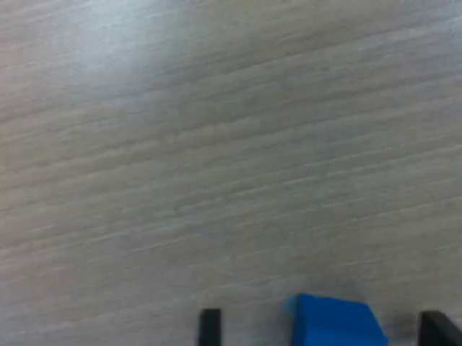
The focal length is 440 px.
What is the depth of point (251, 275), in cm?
16.3
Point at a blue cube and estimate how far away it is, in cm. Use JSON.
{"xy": [326, 321], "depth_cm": 14.4}
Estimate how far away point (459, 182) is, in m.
0.153
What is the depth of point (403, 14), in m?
0.147
